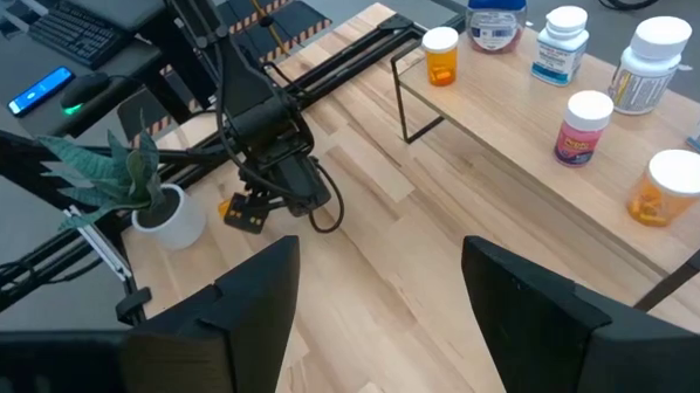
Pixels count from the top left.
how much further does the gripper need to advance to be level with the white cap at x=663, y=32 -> about 0.289 m
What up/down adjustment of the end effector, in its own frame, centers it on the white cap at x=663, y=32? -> up 0.066 m
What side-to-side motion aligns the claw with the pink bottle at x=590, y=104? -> right 0.220 m
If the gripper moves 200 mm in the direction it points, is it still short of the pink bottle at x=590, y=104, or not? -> yes
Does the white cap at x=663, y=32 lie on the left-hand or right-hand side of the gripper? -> right
